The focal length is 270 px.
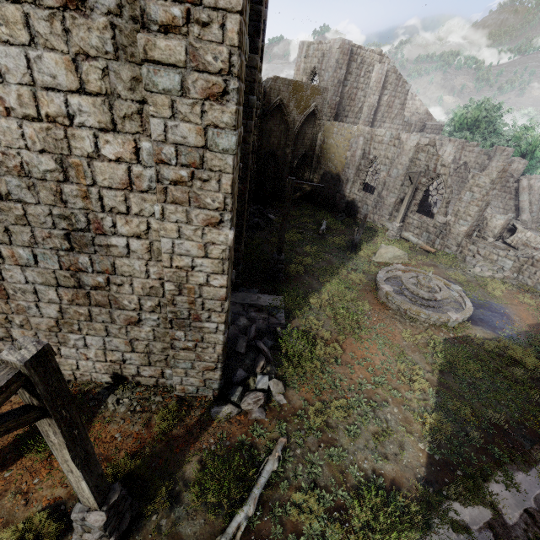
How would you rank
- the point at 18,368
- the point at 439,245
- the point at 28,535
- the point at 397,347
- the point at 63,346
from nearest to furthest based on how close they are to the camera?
the point at 18,368 → the point at 28,535 → the point at 63,346 → the point at 397,347 → the point at 439,245

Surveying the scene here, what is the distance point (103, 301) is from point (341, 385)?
6917mm

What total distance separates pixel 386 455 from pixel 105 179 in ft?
28.5

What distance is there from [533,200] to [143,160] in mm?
32913

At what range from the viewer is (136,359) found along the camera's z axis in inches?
282

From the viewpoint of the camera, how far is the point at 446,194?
58.1 ft

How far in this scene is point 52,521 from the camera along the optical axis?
5.12m

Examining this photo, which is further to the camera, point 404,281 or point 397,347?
point 404,281

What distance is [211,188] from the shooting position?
4621 millimetres

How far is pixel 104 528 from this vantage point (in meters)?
4.43

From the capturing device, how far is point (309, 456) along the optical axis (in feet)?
21.1

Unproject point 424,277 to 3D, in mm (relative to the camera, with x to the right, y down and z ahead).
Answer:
(7195, 333, 12547)

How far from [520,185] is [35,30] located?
3400 cm

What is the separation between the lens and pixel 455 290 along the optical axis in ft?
42.2

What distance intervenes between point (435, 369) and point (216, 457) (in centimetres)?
757

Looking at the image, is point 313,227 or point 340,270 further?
point 313,227

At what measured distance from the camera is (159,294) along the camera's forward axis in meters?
6.10

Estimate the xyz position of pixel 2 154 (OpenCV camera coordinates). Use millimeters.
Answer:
(-4550, -1956, 4586)

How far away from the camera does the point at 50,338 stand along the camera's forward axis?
6.81m

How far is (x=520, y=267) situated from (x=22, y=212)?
2121 cm

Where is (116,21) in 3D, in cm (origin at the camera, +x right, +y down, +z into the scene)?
(-209, -339, 368)

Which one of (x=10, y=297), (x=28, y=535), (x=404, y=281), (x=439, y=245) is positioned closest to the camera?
(x=28, y=535)

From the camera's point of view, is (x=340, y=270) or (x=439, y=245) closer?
(x=340, y=270)
